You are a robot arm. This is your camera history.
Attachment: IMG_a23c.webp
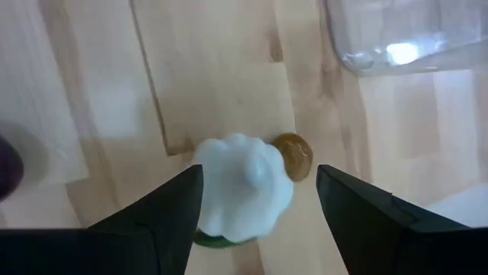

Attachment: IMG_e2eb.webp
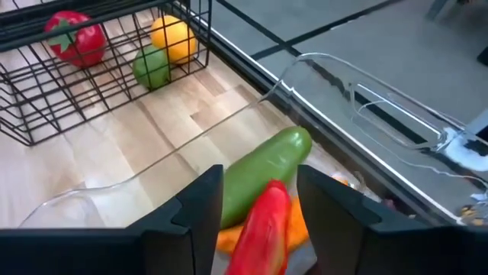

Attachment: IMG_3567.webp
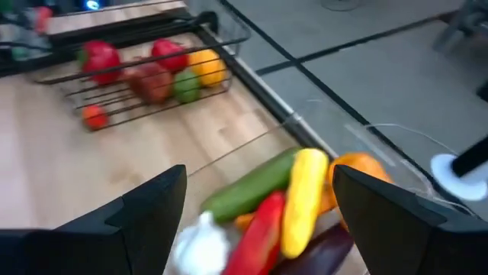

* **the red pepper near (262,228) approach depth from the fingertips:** 11.1 cm.
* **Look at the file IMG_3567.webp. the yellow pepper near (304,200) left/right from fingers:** Right: 5.4 cm.
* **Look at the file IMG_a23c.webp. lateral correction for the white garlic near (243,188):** Left: 1.0 cm.
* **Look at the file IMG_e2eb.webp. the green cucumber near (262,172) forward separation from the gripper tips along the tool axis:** 9.1 cm.
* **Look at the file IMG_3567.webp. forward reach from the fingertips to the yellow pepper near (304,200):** 12.6 cm.
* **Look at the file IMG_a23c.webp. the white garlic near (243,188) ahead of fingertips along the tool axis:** 0.5 cm.
